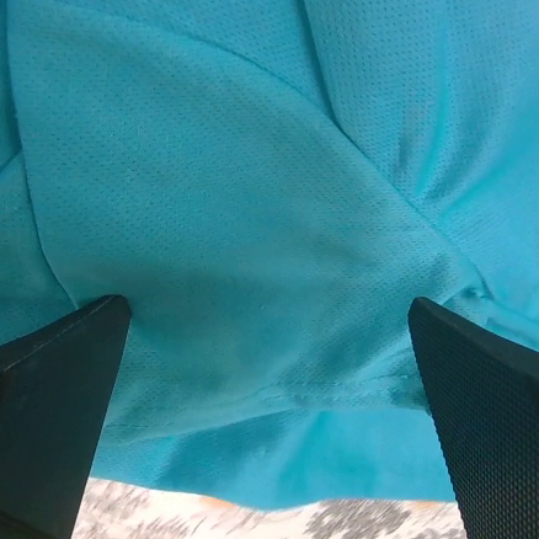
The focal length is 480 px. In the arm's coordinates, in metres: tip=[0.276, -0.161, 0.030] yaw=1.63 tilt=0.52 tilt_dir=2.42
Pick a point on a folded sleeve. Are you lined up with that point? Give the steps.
Folded sleeve: pixel (254, 256)
Spot straight below the gripper: (249, 284)
Offset right in the picture ≈ 0.002 m
Offset up in the picture ≈ 0.011 m
Picture right, in the arm's axes = (cos(yaw), sin(yaw)) = (cos(1.63), sin(1.63)) = (-0.059, 0.998)
Picture up, in the arm's axes = (-sin(yaw), cos(yaw)) = (-0.998, -0.059)
Move = offset right × picture right + offset up × picture up = 0.002 × (-0.059, 0.998) + 0.011 × (-0.998, -0.059) = (-0.011, 0.001) m
Target = tip + move = (0.276, -0.161) + (-0.011, 0.001) = (0.265, -0.160) m
Length of the move = √((-0.011)² + 0.001²) = 0.011 m
Lined up (within 0.02 m)? 0.011 < 0.02, so yes
